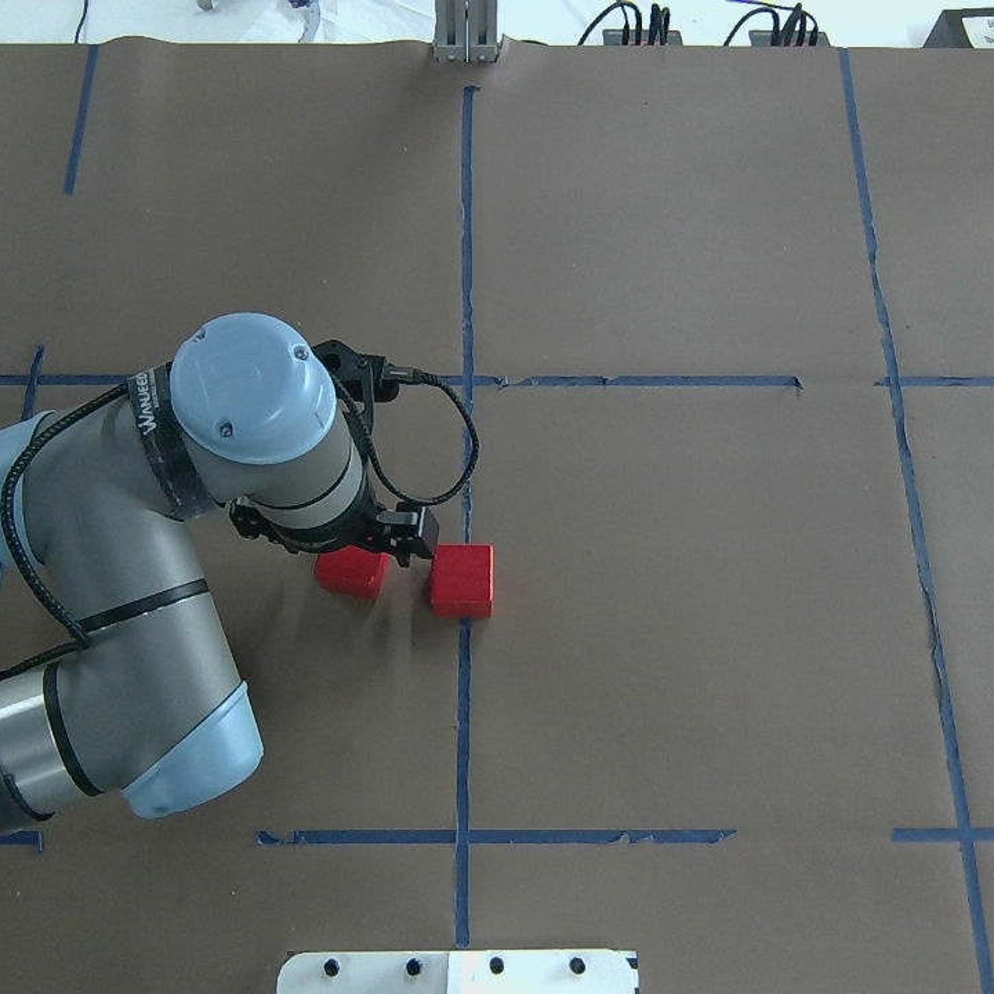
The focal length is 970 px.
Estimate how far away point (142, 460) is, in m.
0.496
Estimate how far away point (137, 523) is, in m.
0.500
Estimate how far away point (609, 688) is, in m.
0.798
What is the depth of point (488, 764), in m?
0.775
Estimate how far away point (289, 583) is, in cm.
82.7
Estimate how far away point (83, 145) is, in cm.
98.5
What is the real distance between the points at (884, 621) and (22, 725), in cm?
66.2
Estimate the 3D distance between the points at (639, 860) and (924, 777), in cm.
24.1
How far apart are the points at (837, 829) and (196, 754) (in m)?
0.518
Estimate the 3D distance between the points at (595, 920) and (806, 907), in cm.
16.3
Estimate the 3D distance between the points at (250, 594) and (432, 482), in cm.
18.5
